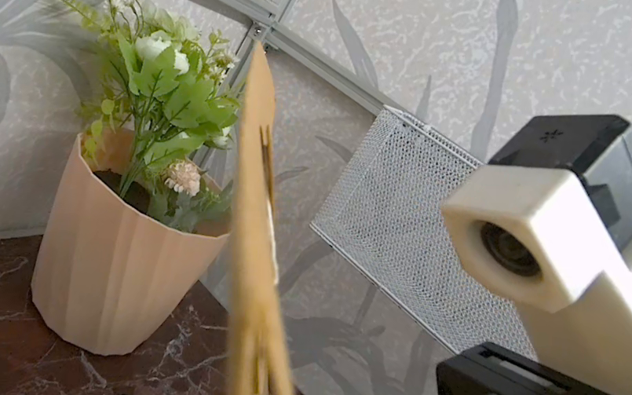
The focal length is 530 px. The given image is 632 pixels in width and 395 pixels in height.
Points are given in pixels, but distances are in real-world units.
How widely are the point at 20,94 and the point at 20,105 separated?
0.015 meters

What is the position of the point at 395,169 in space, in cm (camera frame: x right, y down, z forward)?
(9.6, -3.7, 70.0)

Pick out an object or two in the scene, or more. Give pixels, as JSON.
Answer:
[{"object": "file bag", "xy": [254, 253]}]

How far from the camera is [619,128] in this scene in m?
0.149

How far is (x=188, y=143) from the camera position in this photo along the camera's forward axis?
577 mm

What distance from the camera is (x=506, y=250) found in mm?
157

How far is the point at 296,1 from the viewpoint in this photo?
838 mm

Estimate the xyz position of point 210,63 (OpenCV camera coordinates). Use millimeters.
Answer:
(-119, -140, 567)

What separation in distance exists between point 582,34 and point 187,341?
61.6cm

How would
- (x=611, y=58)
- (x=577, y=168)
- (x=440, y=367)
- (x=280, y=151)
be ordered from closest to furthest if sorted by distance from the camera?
(x=577, y=168) < (x=440, y=367) < (x=611, y=58) < (x=280, y=151)

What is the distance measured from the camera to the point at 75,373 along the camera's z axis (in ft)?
1.770

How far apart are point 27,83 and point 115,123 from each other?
0.406 feet

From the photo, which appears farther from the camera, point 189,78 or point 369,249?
point 369,249

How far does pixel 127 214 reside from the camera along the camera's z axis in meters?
0.489

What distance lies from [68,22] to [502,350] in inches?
21.84

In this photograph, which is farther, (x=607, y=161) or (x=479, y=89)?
(x=479, y=89)

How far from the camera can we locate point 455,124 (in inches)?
29.65

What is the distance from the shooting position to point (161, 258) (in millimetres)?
518
